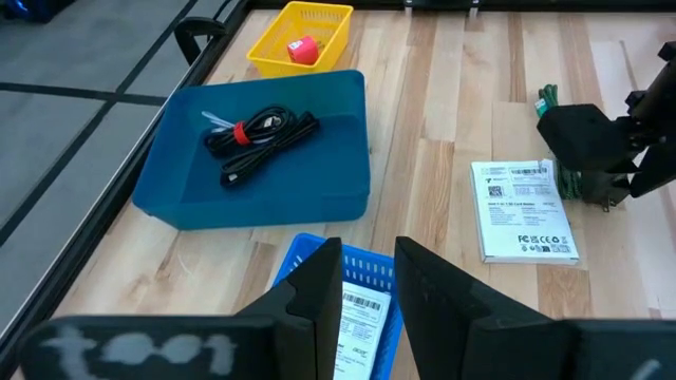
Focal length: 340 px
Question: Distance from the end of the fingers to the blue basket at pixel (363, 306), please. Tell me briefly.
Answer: The blue basket at pixel (363, 306) lies roughly 202 mm from the fingertips.

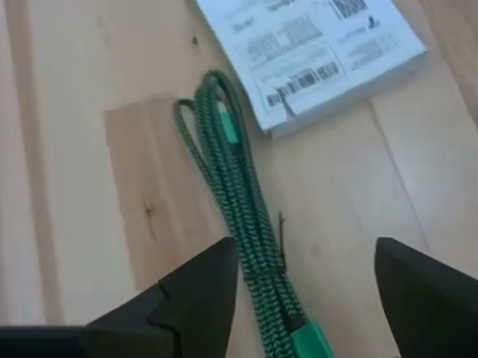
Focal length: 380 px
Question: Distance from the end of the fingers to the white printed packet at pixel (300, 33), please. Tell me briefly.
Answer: The white printed packet at pixel (300, 33) lies roughly 117 mm from the fingertips.

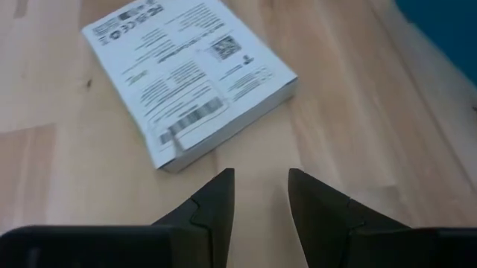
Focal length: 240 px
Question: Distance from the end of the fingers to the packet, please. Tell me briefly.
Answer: The packet lies roughly 69 mm from the fingertips.

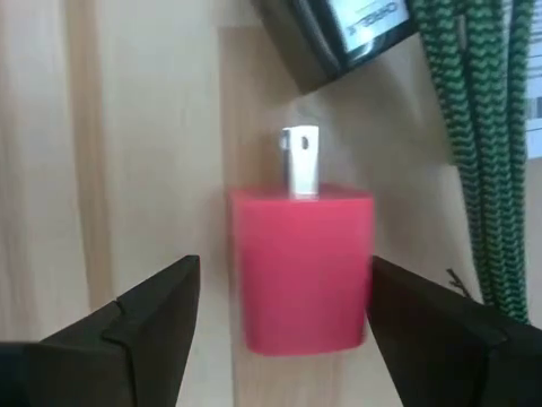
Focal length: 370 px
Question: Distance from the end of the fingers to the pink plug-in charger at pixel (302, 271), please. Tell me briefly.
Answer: The pink plug-in charger at pixel (302, 271) lies roughly 23 mm from the fingertips.

